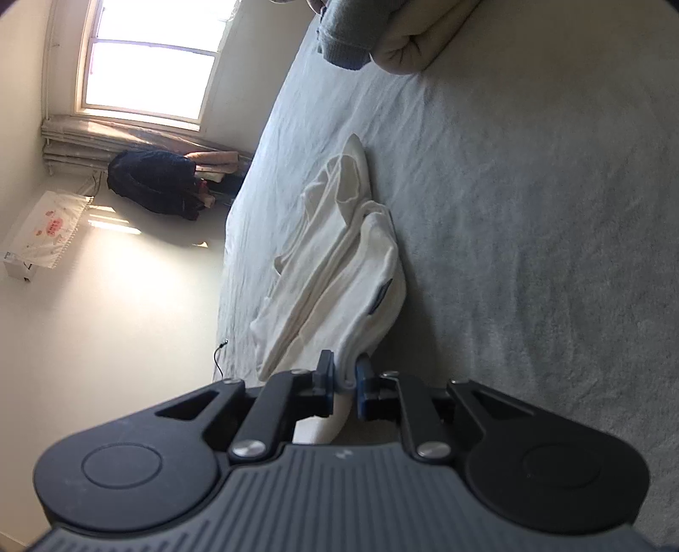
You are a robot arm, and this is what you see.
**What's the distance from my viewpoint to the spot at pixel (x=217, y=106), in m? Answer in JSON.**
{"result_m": 2.144}

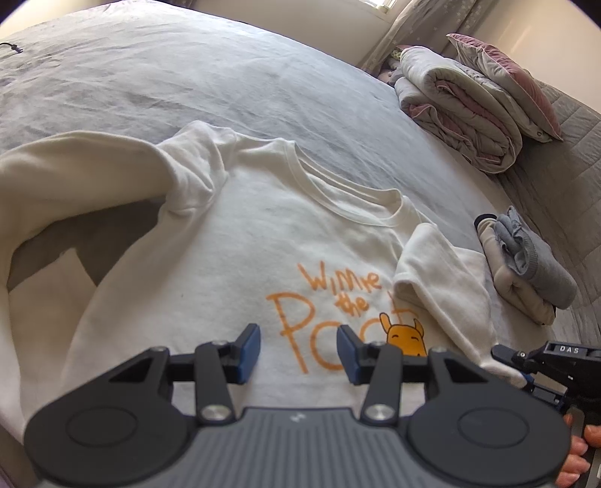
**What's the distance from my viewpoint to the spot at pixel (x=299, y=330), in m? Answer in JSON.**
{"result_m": 0.178}

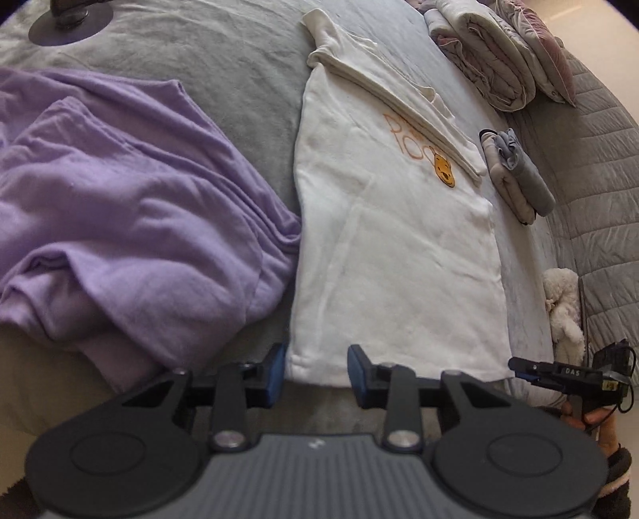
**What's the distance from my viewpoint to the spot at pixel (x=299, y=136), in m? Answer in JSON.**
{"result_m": 0.205}

